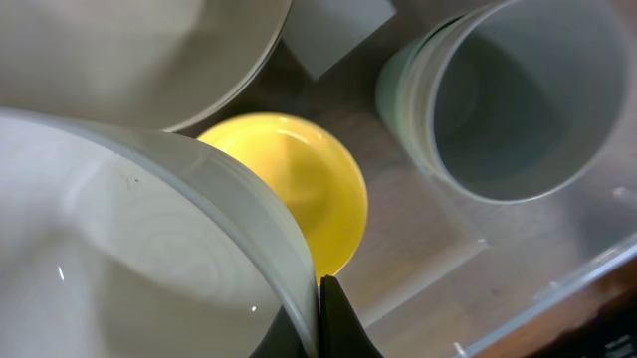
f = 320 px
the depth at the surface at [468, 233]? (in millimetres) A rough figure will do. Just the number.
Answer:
283
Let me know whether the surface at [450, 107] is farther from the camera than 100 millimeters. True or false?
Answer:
True.
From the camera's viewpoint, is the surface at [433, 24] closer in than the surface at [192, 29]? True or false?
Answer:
False.
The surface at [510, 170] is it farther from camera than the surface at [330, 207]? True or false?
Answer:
False.
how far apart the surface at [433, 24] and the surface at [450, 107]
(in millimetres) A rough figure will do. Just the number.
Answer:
61
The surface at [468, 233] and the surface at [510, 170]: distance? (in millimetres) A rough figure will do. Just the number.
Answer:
152
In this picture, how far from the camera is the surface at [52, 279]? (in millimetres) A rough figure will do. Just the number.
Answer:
118
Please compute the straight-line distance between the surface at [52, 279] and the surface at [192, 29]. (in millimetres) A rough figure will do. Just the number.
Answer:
149
